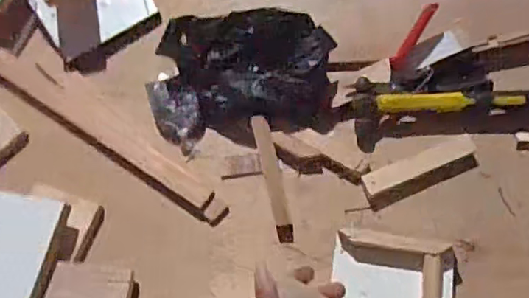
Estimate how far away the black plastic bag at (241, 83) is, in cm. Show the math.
Endpoints: (146, 85), (330, 85)
Physical size ≈ 24.6 cm
Size in the image = 330 - 146 = 184 px
Focal length ≈ 580 px
Distance from the camera = focal length * physical size / size in the image = 580 * 24.6 / 184 = 77.5 cm
